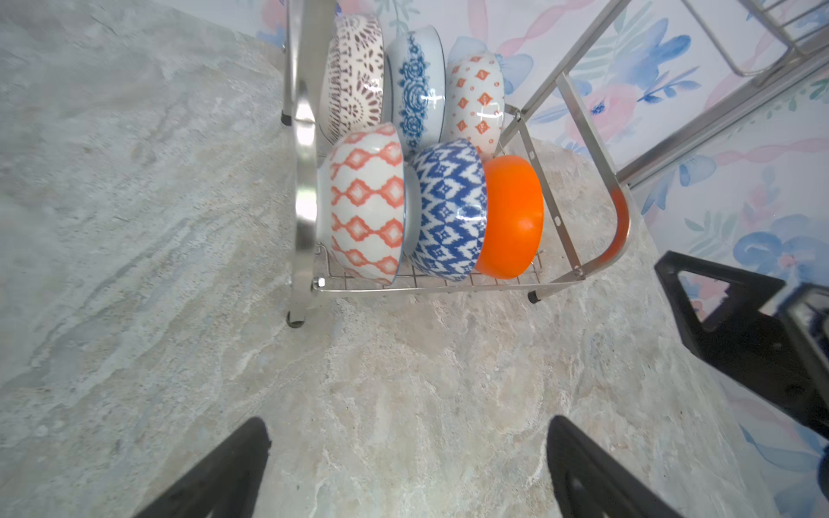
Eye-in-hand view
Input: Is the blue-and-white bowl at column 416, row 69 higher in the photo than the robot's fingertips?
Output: yes
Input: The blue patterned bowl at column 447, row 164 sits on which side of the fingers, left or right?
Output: right
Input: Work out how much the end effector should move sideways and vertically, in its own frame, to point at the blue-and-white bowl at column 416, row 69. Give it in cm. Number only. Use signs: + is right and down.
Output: 0.7, -11.5
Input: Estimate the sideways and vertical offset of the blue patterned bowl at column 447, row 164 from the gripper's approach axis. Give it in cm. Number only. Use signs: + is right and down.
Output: 2.8, -5.3
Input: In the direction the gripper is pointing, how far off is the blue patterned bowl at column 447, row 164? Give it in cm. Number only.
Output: 15.6
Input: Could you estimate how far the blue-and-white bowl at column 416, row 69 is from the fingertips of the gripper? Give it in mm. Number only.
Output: 254
